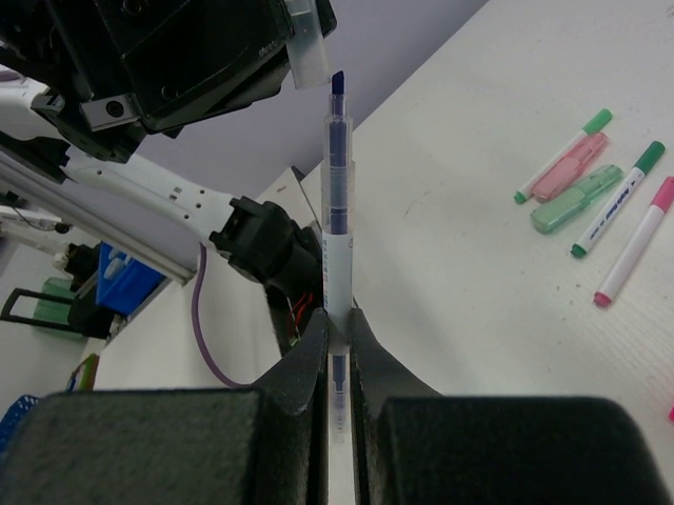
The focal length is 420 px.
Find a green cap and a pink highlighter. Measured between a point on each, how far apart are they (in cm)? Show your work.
Green cap: pixel (595, 125), depth ~ 40.8 cm
Pink highlighter: pixel (572, 165), depth ~ 39.7 cm
Offset in the image plane ~ 5.2 cm
Depth offset = 40.8 - 39.7 = 1.1 cm
Straight-line distance = sqrt(offset in the image plane**2 + depth offset**2) = sqrt(5.2**2 + 1.1**2) = 5.3 cm
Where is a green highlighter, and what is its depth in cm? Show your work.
Location: (576, 199)
Edges: (569, 186), (584, 208)
Apparent size = sqrt((584 - 569)**2 + (208 - 186)**2) = 27 px
Physical size ~ 2.5 cm
Depth = focal length * physical size / apparent size = 420 * 2.5 / 27 = 38.9 cm
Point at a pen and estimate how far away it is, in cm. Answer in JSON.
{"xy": [637, 246], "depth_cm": 32.6}
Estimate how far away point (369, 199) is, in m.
0.596
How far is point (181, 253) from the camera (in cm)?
81.1
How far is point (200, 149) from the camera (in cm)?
71.6
